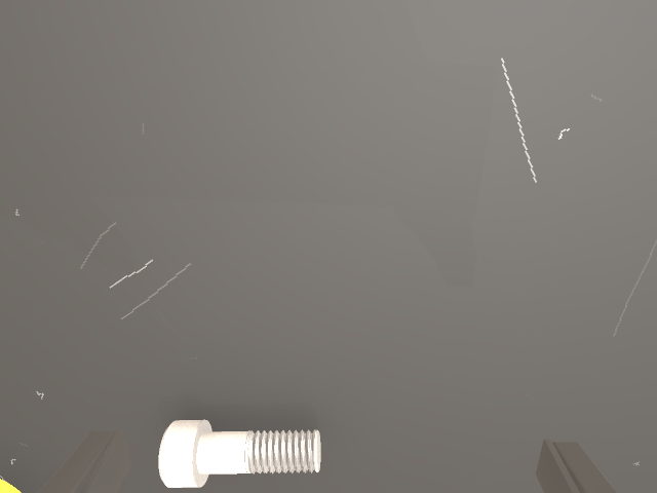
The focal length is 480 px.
Depth-wise, along the approach, the point at (115, 188) lies in front of the fingers by 6.1 cm.
Aligning the claw with the bolt at (231, 453) in the end effector's frame takes 3.9 cm left and 4.6 cm down.
Getting the fingertips onto the point at (106, 144) requires moving 7.5 cm left, 6.8 cm up and 6.1 cm forward.
To line the gripper up with the point at (115, 188), it should move 7.5 cm left and 5.3 cm up.
